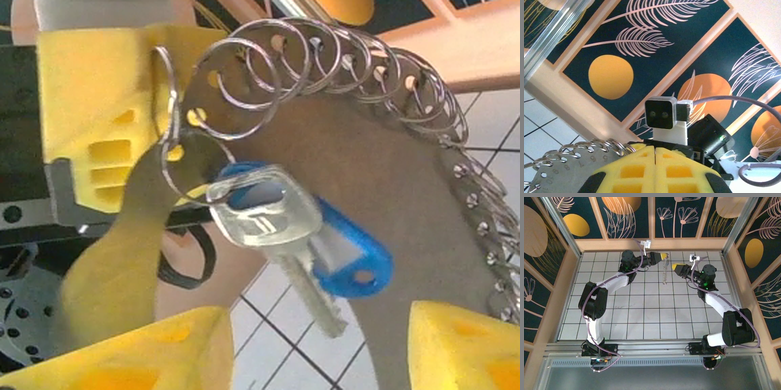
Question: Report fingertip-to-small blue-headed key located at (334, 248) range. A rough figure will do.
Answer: 38 millimetres.

